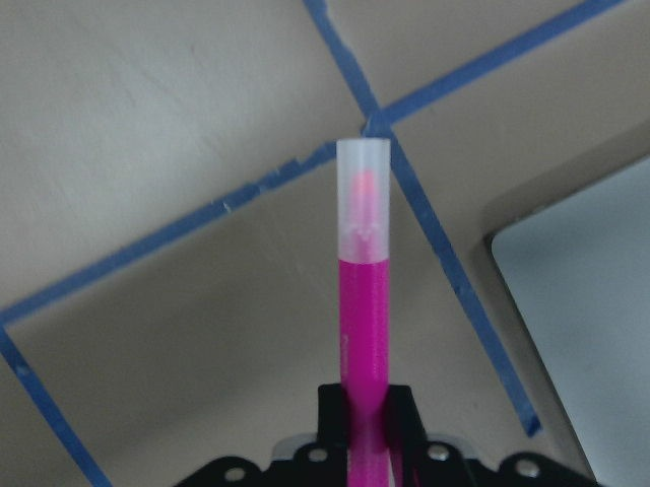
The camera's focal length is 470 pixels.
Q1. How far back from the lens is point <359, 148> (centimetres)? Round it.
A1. It's 14 centimetres away.

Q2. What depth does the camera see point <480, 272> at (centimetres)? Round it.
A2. Close to 26 centimetres.

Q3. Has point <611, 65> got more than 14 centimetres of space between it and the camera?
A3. Yes

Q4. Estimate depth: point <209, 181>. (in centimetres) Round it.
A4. Somewhere near 25 centimetres.

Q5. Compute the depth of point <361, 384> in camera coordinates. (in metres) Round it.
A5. About 0.14 metres from the camera.

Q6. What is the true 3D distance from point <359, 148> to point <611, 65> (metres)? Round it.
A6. My estimate is 0.18 metres.

